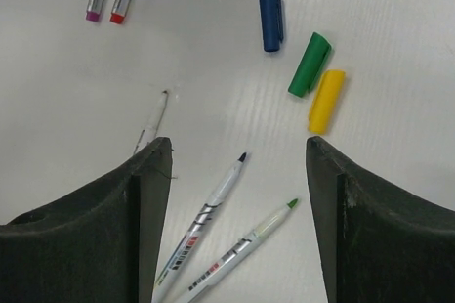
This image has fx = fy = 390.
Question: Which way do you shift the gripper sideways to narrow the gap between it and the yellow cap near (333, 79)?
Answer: right

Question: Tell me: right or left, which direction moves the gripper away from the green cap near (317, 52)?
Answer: left

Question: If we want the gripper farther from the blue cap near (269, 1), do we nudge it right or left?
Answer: left

